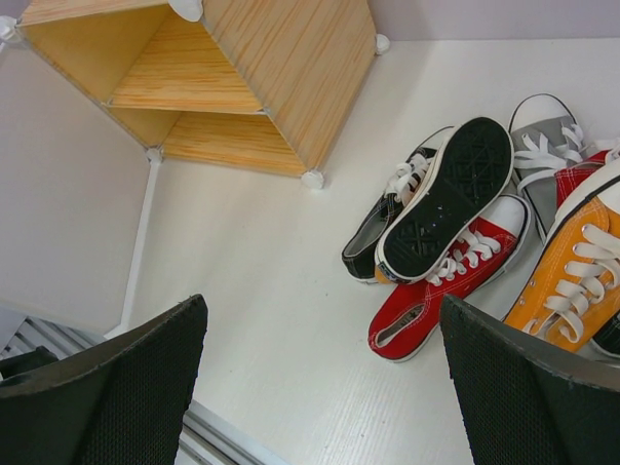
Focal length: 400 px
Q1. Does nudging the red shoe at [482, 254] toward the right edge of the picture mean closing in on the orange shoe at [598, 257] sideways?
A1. Yes.

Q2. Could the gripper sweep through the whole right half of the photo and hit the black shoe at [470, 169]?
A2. Yes.

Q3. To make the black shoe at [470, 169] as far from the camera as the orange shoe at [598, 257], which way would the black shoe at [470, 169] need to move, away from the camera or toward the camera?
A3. Toward the camera.

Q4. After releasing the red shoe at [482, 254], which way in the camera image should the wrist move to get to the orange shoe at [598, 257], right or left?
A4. Right.

